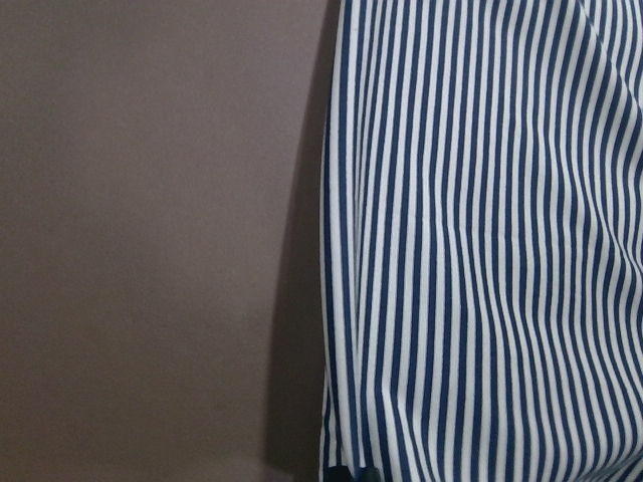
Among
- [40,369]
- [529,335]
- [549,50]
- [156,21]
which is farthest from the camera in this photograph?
[549,50]

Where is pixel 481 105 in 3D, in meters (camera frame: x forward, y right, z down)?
(0.217, 0.074, -0.064)

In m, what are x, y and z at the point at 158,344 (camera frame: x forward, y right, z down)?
(0.167, -0.059, 0.036)

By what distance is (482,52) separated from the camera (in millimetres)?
221

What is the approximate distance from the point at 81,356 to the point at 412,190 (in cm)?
14.0

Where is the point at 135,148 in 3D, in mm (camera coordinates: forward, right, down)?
(172, -69, -35)

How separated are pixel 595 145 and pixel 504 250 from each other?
7.8cm

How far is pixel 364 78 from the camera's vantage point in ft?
0.634

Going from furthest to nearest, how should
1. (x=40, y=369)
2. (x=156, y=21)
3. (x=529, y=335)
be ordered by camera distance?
(x=529, y=335) → (x=156, y=21) → (x=40, y=369)

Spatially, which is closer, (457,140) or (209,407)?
(209,407)

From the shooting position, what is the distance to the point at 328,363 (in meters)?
0.158

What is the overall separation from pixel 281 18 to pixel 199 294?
11.8 centimetres

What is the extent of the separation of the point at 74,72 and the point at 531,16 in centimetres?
20.9

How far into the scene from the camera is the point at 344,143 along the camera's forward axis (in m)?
0.177

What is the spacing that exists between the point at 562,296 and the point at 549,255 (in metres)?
0.020

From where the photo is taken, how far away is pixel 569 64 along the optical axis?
0.231 meters

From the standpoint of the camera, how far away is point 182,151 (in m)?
0.177

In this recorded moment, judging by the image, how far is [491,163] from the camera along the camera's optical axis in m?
0.214

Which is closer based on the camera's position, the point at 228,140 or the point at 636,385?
the point at 228,140

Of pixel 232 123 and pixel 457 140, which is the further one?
pixel 457 140

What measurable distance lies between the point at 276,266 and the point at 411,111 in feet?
0.294

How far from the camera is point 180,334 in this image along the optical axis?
170mm

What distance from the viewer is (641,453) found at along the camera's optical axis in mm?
206
